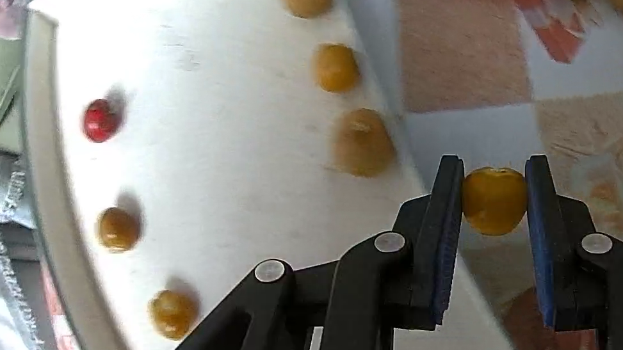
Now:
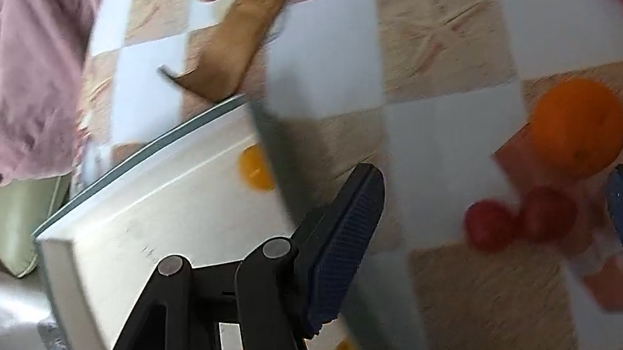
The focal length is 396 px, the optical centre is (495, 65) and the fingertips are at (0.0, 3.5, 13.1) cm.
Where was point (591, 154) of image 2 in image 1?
out of view
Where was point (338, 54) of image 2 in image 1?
out of view
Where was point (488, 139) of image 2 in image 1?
out of view
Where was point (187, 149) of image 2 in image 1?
out of view
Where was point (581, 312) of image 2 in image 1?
[534, 56]
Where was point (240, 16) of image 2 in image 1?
out of view
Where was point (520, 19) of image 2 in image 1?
out of view
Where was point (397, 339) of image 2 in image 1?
[376, 62]
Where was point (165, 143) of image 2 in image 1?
out of view
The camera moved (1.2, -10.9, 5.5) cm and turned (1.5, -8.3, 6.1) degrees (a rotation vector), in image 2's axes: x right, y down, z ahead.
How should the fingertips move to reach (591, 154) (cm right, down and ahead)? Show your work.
Match in image 1: out of view, so can't triangulate
Depth: about 14.2 cm
Right of the camera: about 3.6 cm
Down from the camera: about 3.3 cm
From the fingertips = (right, down, depth) - fingertips = (3.6, 3.3, 14.2) - (0.0, 3.5, 13.1) = (3.6, -0.2, 1.1) cm
Would the fingertips close on that exact spot? maybe
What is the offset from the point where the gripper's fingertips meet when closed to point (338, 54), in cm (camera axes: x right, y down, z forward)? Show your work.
Match in image 1: out of view, so can't triangulate
Depth: about 18.3 cm
Right of the camera: about -7.7 cm
Down from the camera: about -0.6 cm
From the fingertips = (right, down, depth) - fingertips = (-7.7, -0.6, 18.3) - (0.0, 3.5, 13.1) = (-7.7, -4.1, 5.2) cm
Would the fingertips close on that exact spot? no
